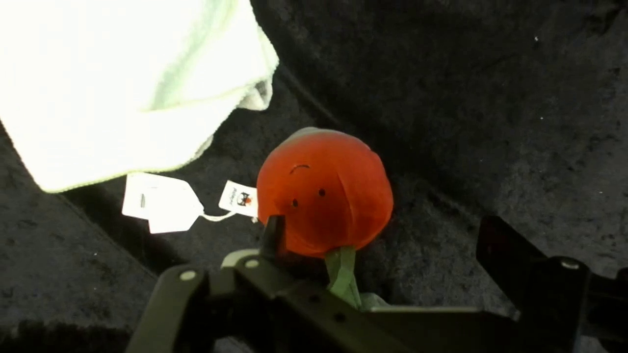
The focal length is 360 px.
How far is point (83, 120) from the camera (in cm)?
18.4
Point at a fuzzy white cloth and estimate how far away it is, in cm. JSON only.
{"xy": [107, 93], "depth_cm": 17.8}
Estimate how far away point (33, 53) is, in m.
0.17
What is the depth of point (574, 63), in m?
0.24
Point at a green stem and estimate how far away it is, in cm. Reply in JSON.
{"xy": [342, 274], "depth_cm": 19.6}
